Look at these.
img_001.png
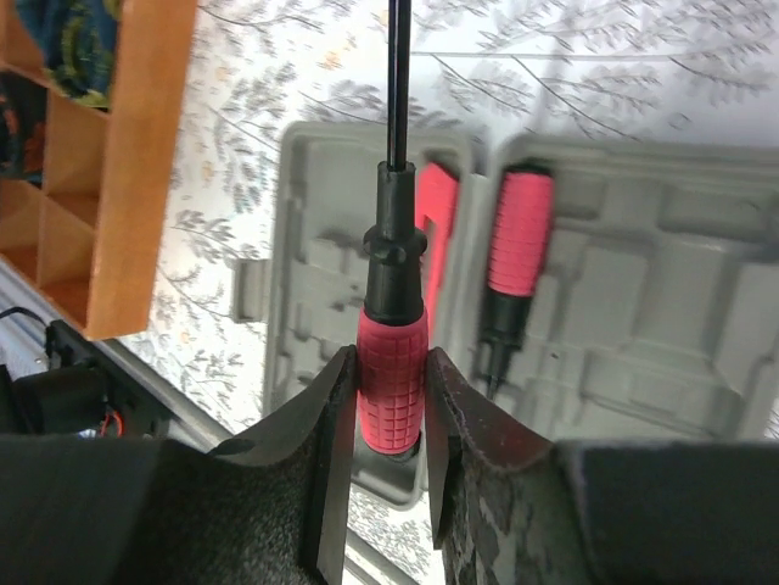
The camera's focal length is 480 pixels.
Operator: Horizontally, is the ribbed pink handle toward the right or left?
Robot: right
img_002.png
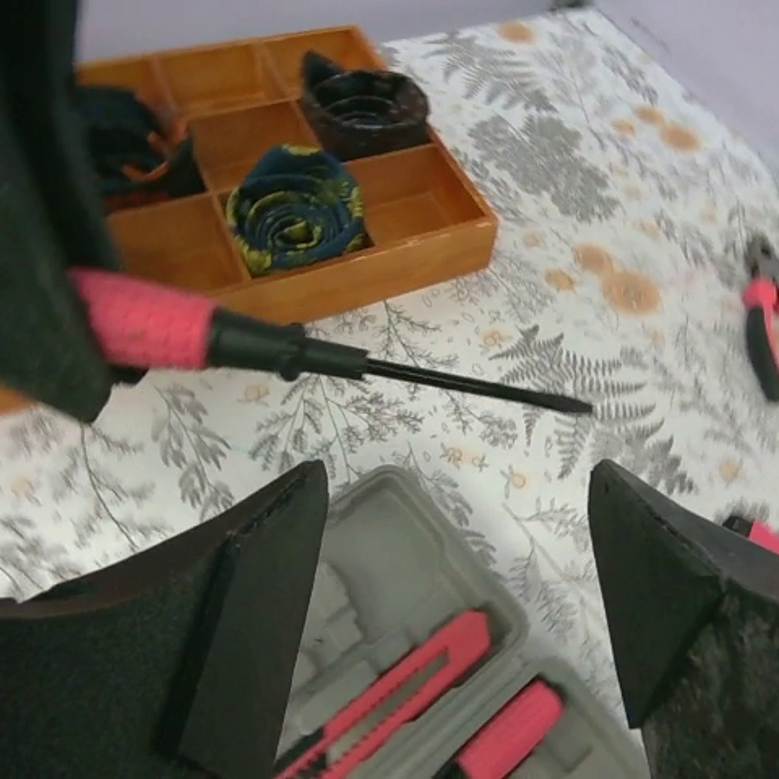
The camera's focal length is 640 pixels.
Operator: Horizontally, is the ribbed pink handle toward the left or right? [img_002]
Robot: left
